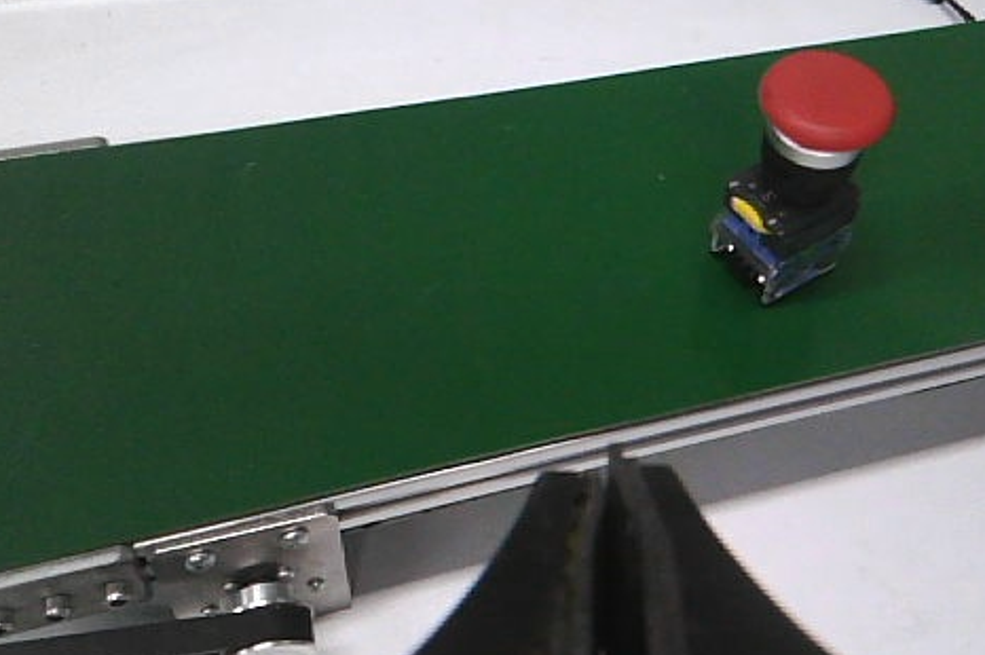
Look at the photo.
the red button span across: 3.6 centimetres
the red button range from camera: 28.1 centimetres
